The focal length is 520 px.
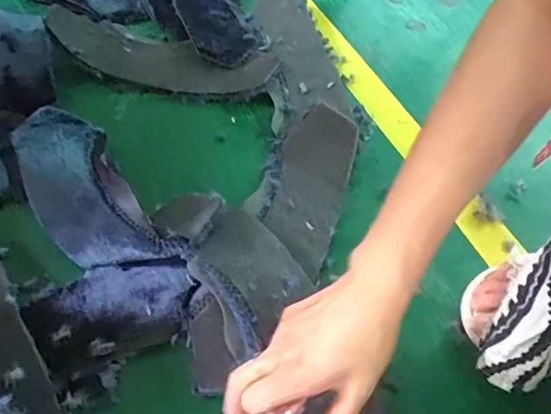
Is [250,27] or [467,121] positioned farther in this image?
[250,27]

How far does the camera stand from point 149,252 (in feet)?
1.53

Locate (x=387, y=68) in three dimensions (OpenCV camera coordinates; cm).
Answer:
(14.9, -18.4, 69.5)

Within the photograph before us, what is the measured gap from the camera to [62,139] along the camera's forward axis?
554 mm

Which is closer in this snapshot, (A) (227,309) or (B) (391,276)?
(B) (391,276)

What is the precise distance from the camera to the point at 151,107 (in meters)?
0.62

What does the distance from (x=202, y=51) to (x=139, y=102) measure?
0.323 feet

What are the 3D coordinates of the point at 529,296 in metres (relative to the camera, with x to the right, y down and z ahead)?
(0.150, 0.053, 0.311)

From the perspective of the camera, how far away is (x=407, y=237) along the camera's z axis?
13.97 inches

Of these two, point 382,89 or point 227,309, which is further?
point 382,89

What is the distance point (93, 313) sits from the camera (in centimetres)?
46.9

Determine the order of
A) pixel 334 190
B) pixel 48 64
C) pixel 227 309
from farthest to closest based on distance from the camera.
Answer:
pixel 48 64
pixel 334 190
pixel 227 309

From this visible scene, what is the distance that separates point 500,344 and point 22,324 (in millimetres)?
378

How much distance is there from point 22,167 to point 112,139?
0.384 ft

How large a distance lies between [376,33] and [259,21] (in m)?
0.17

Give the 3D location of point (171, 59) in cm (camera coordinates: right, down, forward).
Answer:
(-12.9, -18.3, 64.5)

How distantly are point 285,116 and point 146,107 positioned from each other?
0.17 metres

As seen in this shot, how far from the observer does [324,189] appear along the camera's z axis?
0.55 m

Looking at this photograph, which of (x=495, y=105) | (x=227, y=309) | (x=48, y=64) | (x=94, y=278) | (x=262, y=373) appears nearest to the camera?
(x=495, y=105)

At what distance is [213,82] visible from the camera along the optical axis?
2.039 feet

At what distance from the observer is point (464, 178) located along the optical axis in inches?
13.82

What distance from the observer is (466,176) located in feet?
1.15

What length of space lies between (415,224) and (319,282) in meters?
0.17
